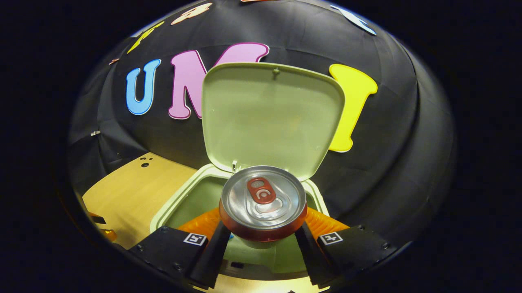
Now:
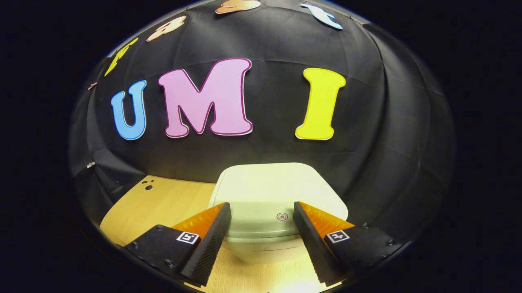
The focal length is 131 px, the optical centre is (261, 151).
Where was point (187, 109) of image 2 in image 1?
[192, 91]
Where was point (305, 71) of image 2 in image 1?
[331, 66]
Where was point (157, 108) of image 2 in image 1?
[165, 86]
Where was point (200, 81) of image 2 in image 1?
[210, 63]
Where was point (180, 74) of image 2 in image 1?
[193, 55]
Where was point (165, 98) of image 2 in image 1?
[174, 77]
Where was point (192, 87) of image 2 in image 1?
[201, 69]
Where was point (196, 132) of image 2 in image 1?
[197, 116]
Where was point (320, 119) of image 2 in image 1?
[341, 127]
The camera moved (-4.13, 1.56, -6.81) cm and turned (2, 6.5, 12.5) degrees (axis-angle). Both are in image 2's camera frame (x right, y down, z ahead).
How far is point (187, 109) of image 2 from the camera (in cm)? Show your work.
Same point in image 1: (192, 91)
Lens distortion: too large to triangulate
Depth ≈ 40.1 cm
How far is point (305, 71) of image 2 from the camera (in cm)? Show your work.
Same point in image 1: (331, 66)
Lens distortion: too large to triangulate
Depth ≈ 33.5 cm
